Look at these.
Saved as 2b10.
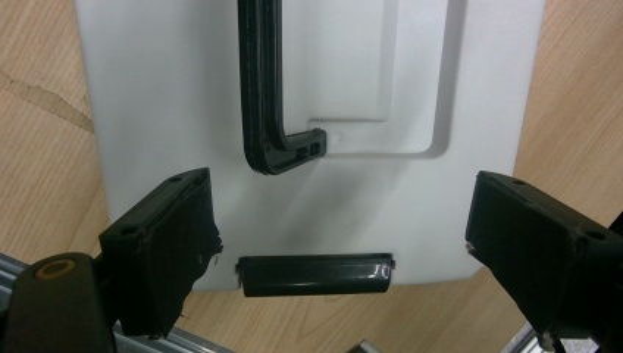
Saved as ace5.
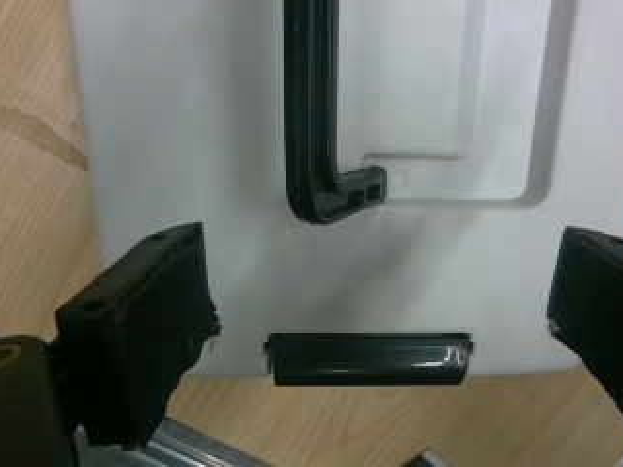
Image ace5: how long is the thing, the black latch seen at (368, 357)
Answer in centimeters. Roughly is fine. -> 7 cm.
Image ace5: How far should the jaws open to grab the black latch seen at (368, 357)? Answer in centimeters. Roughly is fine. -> 2 cm.
